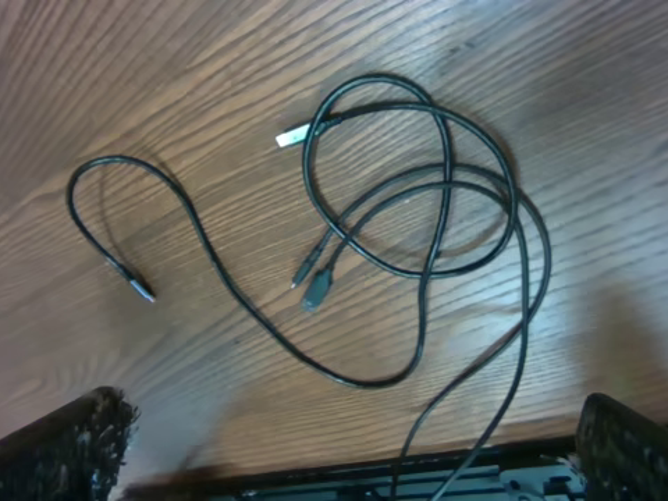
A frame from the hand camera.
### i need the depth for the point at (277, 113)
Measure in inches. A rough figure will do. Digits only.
11

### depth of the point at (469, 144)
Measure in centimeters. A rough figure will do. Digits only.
26

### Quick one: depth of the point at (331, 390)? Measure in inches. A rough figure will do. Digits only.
16

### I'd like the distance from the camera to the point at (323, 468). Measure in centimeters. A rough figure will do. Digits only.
47

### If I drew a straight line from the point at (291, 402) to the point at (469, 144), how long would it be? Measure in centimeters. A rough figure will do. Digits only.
30

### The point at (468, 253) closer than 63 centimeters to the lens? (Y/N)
Y

